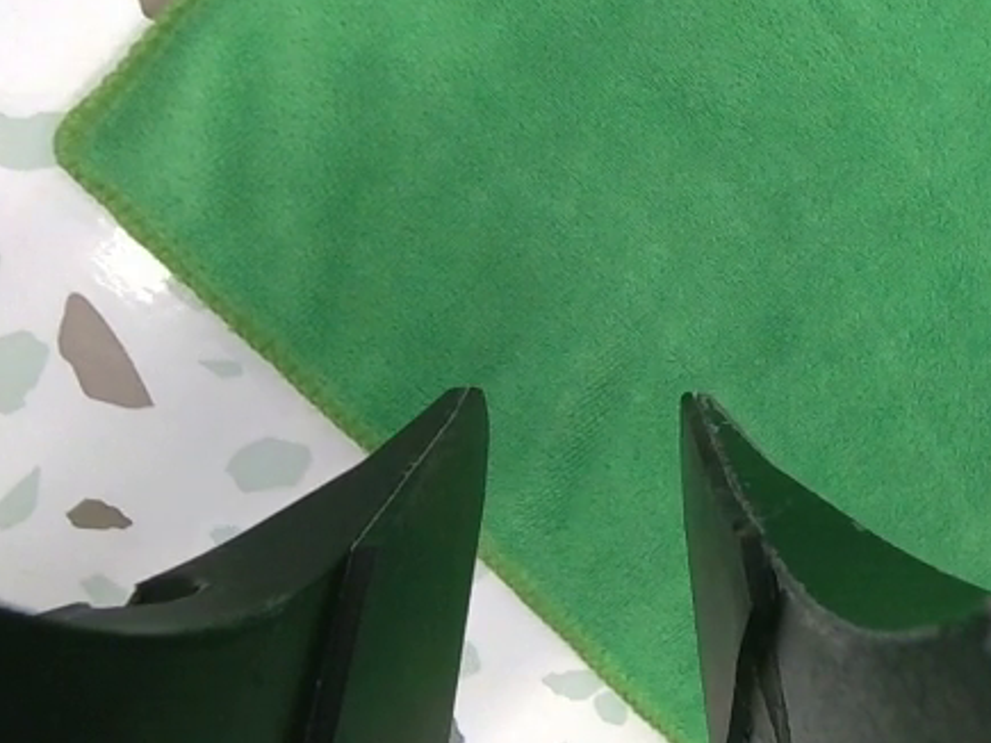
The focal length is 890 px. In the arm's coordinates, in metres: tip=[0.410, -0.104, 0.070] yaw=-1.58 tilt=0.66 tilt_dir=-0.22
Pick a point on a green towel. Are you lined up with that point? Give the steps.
Green towel: at (855, 74)
Going straight down, the gripper lands at: (550, 322)
Gap right in the picture ≈ 0.070 m
Gap up in the picture ≈ 0.057 m
Picture right, in the arm's axes = (cos(yaw), sin(yaw)) = (cos(-1.58), sin(-1.58)) = (-0.009, -1.000)
Picture up, in the arm's axes = (-sin(yaw), cos(yaw)) = (1.000, -0.009)
Move = gap right · picture right + gap up · picture up = 0.070 · (-0.009, -1.000) + 0.057 · (1.000, -0.009) = (0.056, -0.071) m
Goal = tip + move = (0.410, -0.104) + (0.056, -0.071) = (0.466, -0.175) m
Distance to move = √(0.056² + (-0.071)²) = 0.090 m
Lined up (within 0.02 m)? 0.090 ≥ 0.02, so no
